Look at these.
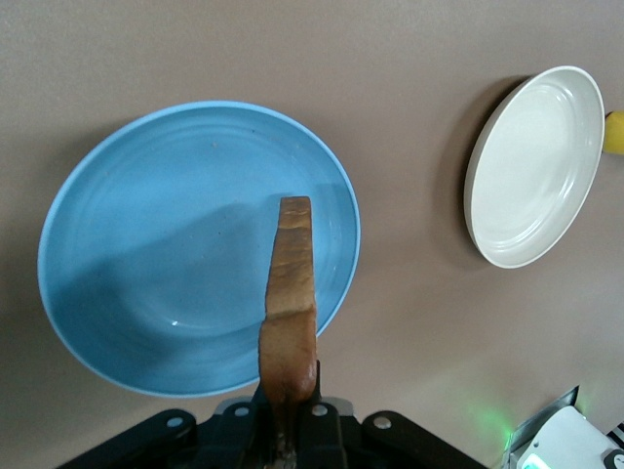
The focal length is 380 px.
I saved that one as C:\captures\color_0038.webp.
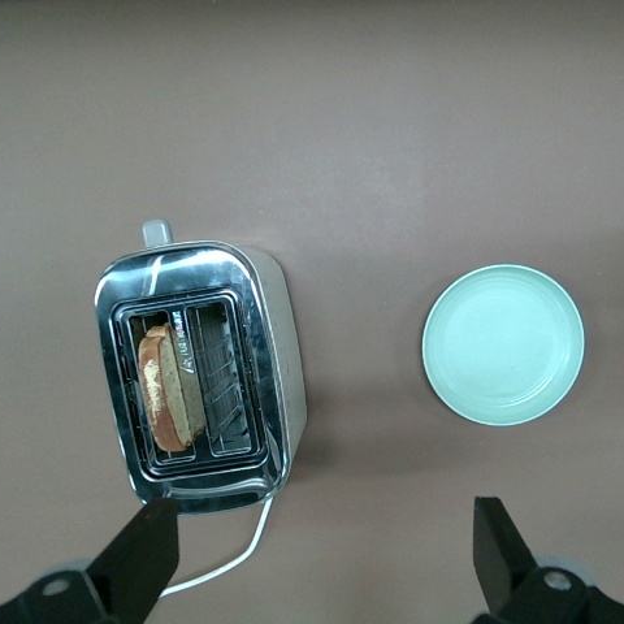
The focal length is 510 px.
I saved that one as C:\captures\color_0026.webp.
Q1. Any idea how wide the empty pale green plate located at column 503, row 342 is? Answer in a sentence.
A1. The width across the empty pale green plate located at column 503, row 342 works out to 19.9 cm.

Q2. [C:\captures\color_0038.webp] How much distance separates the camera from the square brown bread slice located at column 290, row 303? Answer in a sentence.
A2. The square brown bread slice located at column 290, row 303 appears at a camera distance of 13.4 cm.

